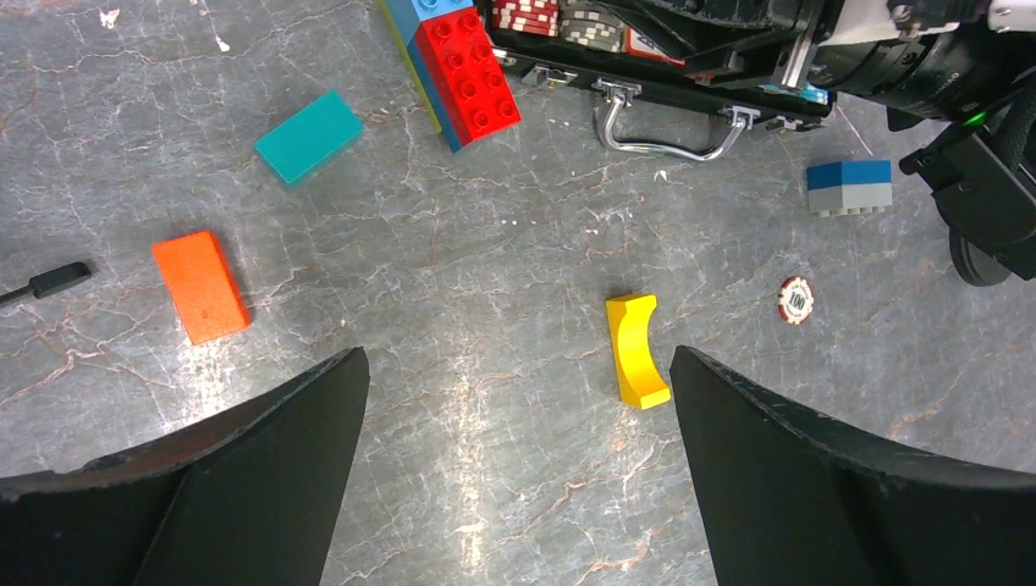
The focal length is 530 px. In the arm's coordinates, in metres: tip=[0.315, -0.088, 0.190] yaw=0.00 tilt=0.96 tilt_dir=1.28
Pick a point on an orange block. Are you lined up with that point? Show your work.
Orange block: pixel (192, 263)
Going straight down, the gripper lands at: (404, 330)
Error right in the image ≈ -0.105 m
Error up in the image ≈ 0.035 m
Image right, in the arm's axes = (cos(yaw), sin(yaw)) = (cos(0.00), sin(0.00)) = (1.000, 0.000)
Image up, in the arm's axes = (-sin(yaw), cos(yaw)) = (0.000, 1.000)
Move = error right * image right + error up * image up = -0.105 * (1.000, 0.000) + 0.035 * (0.000, 1.000) = (-0.105, 0.035) m
Goal = tip + move = (0.315, -0.088) + (-0.105, 0.035) = (0.210, -0.053) m
Length of the move = sqrt((-0.105)^2 + 0.035^2) = 0.111 m
Lined up (within 0.02 m)? 0.111 >= 0.02, so no
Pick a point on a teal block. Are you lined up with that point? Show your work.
Teal block: pixel (321, 128)
Going straight down, the gripper lands at: (404, 330)
Error right in the image ≈ -0.048 m
Error up in the image ≈ 0.106 m
Image right, in the arm's axes = (cos(yaw), sin(yaw)) = (cos(0.00), sin(0.00)) = (1.000, 0.000)
Image up, in the arm's axes = (-sin(yaw), cos(yaw)) = (0.000, 1.000)
Move = error right * image right + error up * image up = -0.048 * (1.000, 0.000) + 0.106 * (0.000, 1.000) = (-0.048, 0.106) m
Goal = tip + move = (0.315, -0.088) + (-0.048, 0.106) = (0.267, 0.018) m
Length of the move = sqrt((-0.048)^2 + 0.106^2) = 0.116 m
Lined up (within 0.02 m)? 0.116 >= 0.02, so no
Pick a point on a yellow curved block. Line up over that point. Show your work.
Yellow curved block: pixel (645, 393)
Going straight down, the gripper lands at: (404, 330)
Error right in the image ≈ 0.160 m
Error up in the image ≈ -0.045 m
Image right, in the arm's axes = (cos(yaw), sin(yaw)) = (cos(0.00), sin(0.00)) = (1.000, 0.000)
Image up, in the arm's axes = (-sin(yaw), cos(yaw)) = (0.000, 1.000)
Move = error right * image right + error up * image up = 0.160 * (1.000, 0.000) + (-0.045) * (0.000, 1.000) = (0.160, -0.045) m
Goal = tip + move = (0.315, -0.088) + (0.160, -0.045) = (0.475, -0.133) m
Length of the move = sqrt(0.160^2 + (-0.045)^2) = 0.166 m
Lined up before the move (within 0.02 m)? 0.166 >= 0.02, so no
